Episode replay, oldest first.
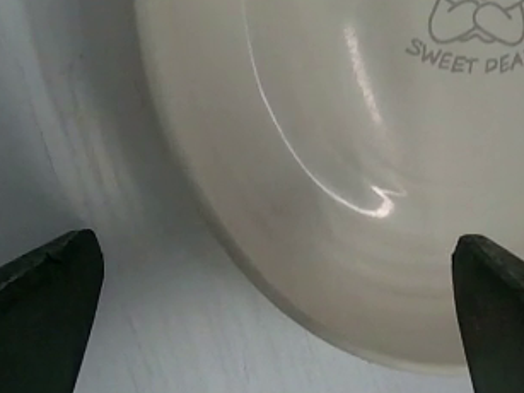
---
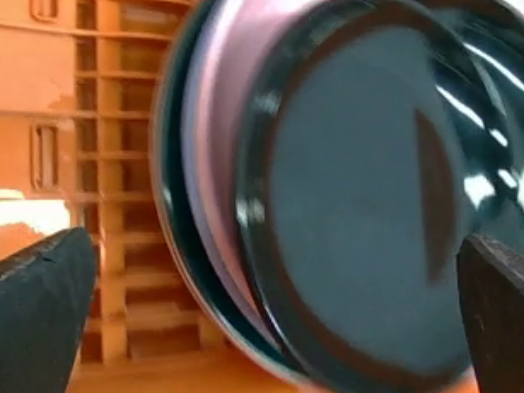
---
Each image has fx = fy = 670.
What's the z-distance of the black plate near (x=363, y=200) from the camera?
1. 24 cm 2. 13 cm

1

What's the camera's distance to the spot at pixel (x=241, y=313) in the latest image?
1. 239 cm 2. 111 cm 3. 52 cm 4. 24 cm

4

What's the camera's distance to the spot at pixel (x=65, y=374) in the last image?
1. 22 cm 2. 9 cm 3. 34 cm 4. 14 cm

4

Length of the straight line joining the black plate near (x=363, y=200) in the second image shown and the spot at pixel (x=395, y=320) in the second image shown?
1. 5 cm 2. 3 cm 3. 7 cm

1

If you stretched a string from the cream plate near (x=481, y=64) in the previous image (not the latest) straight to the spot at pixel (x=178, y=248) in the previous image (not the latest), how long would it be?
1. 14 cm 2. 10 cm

2

